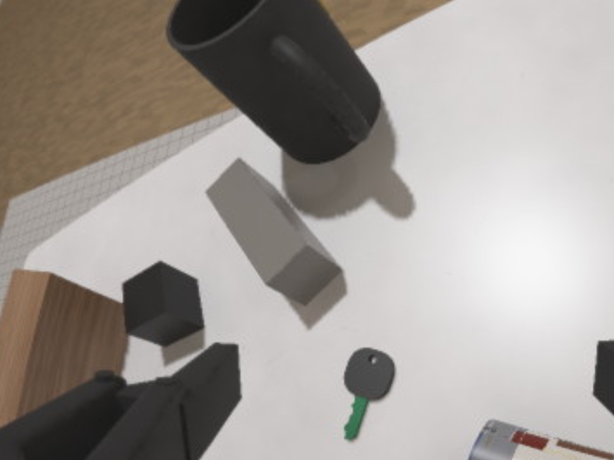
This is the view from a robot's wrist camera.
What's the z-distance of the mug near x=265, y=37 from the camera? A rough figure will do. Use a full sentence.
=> The mug near x=265, y=37 sits 0.23m from the camera.
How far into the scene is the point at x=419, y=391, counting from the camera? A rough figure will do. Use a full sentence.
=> The camera sees the point at x=419, y=391 at a depth of 0.23m.
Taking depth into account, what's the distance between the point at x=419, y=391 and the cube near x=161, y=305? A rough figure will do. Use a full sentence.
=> The straight-line distance between the point at x=419, y=391 and the cube near x=161, y=305 is 0.14m.
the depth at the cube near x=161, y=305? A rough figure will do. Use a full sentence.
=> The estimated depth of the cube near x=161, y=305 from the camera is 0.29m.
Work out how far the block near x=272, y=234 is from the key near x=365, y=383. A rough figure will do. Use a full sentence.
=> A straight line from the block near x=272, y=234 to the key near x=365, y=383 would be 0.08m long.
